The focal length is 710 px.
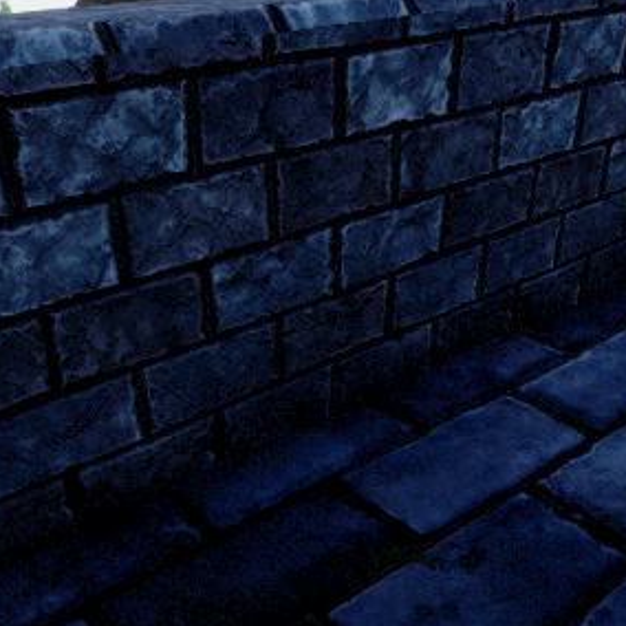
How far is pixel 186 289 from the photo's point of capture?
1.48m

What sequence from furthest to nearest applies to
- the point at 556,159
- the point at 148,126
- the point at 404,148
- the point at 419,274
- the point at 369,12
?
the point at 556,159
the point at 419,274
the point at 404,148
the point at 369,12
the point at 148,126

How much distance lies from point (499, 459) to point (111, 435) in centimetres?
94

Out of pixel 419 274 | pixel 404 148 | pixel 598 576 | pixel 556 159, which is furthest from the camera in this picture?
pixel 556 159

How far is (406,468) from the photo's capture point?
1.73 metres

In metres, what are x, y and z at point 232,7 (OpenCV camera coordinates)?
(-0.17, -0.59, 1.40)

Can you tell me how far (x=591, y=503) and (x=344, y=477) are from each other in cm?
54

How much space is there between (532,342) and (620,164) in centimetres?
67

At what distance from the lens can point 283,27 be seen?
1.44m

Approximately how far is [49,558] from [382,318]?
103 centimetres

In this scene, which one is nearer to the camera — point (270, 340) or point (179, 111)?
point (179, 111)

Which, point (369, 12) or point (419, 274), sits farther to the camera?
point (419, 274)

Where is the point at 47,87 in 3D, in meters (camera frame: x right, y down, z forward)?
(-0.45, -0.38, 1.16)

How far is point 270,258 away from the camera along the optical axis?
5.28 ft

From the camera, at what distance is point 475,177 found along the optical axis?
6.53ft

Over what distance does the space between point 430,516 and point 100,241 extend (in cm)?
93

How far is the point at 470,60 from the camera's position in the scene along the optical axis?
1827mm

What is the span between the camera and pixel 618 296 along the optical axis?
8.70 feet

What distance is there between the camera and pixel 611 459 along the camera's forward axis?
1.78 metres

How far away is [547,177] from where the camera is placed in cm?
221

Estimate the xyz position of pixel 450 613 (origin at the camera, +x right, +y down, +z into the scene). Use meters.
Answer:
(0.25, 0.57, 1.34)

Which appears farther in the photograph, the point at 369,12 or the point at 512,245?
the point at 512,245

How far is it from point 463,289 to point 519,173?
36 centimetres
